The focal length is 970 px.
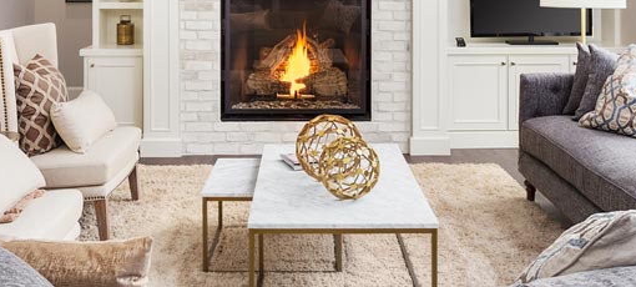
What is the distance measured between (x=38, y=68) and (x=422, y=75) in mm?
2983

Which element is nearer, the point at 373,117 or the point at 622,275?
the point at 622,275

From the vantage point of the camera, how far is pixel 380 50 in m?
6.70

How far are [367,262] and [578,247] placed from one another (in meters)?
2.43

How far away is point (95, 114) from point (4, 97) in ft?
1.50

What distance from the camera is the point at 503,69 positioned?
22.6 ft

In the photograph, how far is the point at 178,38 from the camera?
21.7 feet

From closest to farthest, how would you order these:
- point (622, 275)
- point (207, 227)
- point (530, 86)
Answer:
point (622, 275) → point (207, 227) → point (530, 86)

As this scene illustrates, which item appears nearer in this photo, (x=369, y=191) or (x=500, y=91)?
(x=369, y=191)

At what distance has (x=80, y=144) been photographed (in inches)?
170

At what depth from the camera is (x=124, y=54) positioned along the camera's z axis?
264 inches

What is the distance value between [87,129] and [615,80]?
2.49 meters

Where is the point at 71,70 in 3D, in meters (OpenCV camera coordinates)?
(-2.12, -0.63, 8.33)

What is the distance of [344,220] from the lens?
314cm

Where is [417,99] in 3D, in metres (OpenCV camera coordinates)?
(0.68, -0.31, 6.70)

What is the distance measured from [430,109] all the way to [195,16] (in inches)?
68.5

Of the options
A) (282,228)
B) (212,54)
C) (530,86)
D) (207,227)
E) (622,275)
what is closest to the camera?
(622,275)

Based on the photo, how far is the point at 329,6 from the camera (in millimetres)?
6724

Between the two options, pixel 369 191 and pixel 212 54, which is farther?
pixel 212 54

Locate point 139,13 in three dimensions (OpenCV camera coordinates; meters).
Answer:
(-1.37, -1.00, 7.39)

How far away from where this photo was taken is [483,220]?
4.70 meters

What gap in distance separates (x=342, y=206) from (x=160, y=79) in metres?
3.57

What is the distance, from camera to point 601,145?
4.25 m
